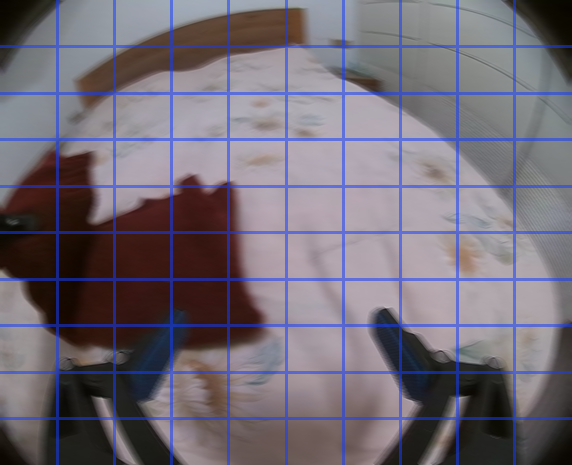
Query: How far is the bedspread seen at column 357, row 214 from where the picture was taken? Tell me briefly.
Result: The depth is 28.3 centimeters.
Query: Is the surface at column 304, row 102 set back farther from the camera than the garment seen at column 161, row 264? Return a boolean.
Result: True
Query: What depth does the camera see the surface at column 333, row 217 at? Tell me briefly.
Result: About 28.2 centimeters from the camera.
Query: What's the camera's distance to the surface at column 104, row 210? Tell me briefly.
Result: 33.9 centimeters, roughly.
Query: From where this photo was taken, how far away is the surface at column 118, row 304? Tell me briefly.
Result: 21.5 centimeters, roughly.
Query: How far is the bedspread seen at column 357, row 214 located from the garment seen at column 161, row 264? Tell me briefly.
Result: Close to 26.2 centimeters.
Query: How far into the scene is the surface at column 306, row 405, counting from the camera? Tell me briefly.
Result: Its depth is about 16.1 centimeters.
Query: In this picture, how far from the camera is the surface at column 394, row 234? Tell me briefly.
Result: 26.0 centimeters or so.
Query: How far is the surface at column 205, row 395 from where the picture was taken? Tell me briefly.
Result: I'd say 17.0 centimeters.
